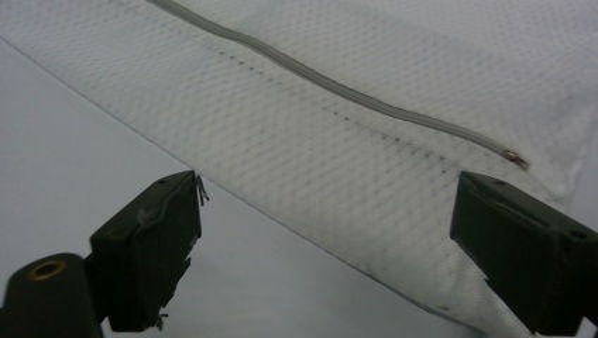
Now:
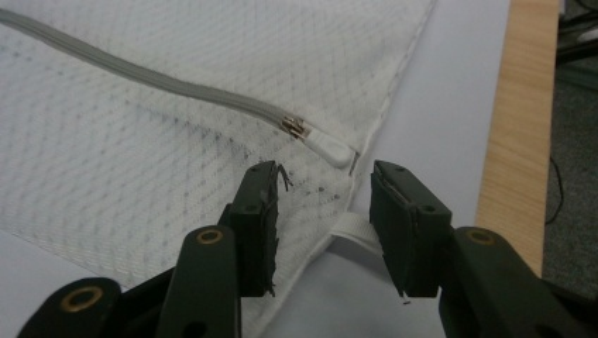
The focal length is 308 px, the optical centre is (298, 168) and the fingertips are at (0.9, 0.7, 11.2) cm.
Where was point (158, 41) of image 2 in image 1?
[361, 68]
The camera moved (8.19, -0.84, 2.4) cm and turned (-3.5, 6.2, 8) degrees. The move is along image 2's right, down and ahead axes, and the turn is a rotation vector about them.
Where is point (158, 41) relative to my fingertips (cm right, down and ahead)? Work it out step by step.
In image 1: (361, 68)
Lens distortion: small
Without the rotation = (361, 68) rotated by (3.5, -6.2, -8) degrees = (312, 43)
Shift in x = 312 − 158 = 154 px
Pixels from centre = 312 − 298 = 14 px
Depth = (focal length × move right − pixels from centre × move ahead) / shift = (308 × 8.19 − 14 × 2.4) / 154 = (2522.52 − 33.6) / 154 = 2488.92 / 154 = 16.2 cm
Right of the camera = (x − centre x) × depth / focal length = (158 − 298) × 16.2 / 308 = -7.4 cm
Down from the camera = (y − centre y) × depth / focal length = (41 − 168) × 16.2 / 308 = -6.7 cm
From the fingertips = (right, down, depth) − fingertips = (-7.4, -6.7, 16.2) − (0.9, 0.7, 11.2) = (-8.3, -7.4, 5.0) cm
Between the fingers? no
